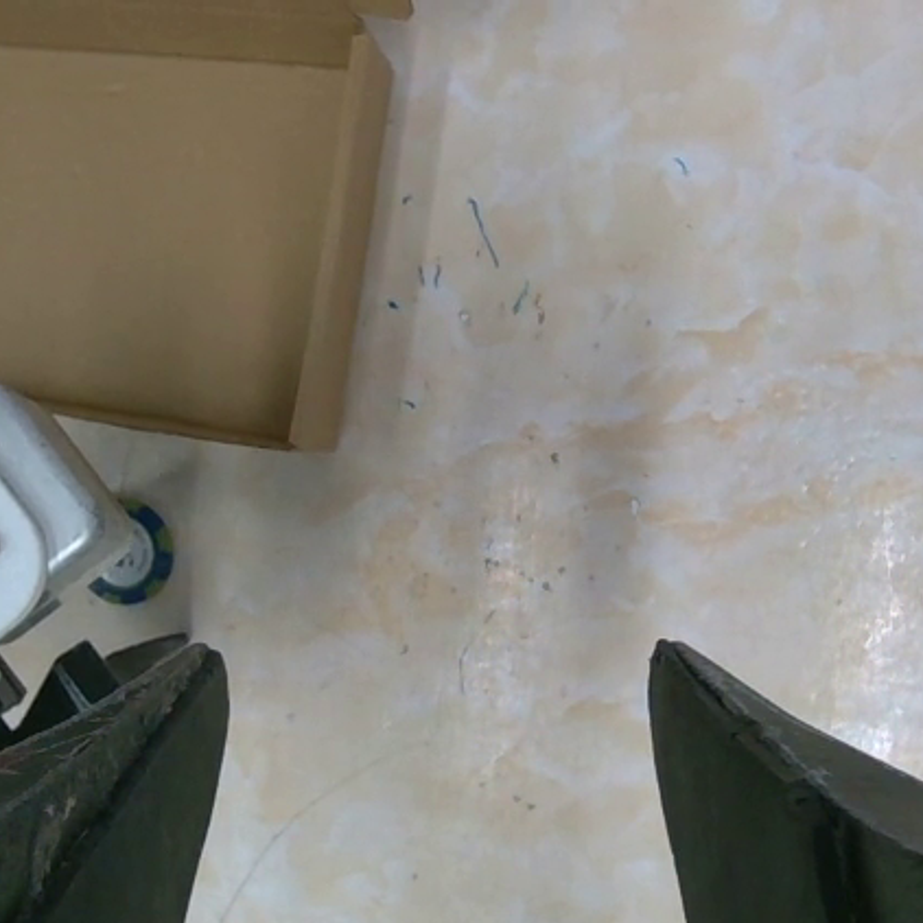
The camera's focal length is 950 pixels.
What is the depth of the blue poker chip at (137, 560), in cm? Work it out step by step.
Actual span ≈ 3.7 cm
Endpoints: (122, 602), (156, 512)
Apparent span = √((156 − 122)² + (602 − 512)²) = 96 px
Distance = focal length × actual span ÷ apparent span = 950 × 3.7 ÷ 96 = 36.6 cm
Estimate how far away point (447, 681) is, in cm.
32.9
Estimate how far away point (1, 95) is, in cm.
35.3
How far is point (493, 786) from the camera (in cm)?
32.7
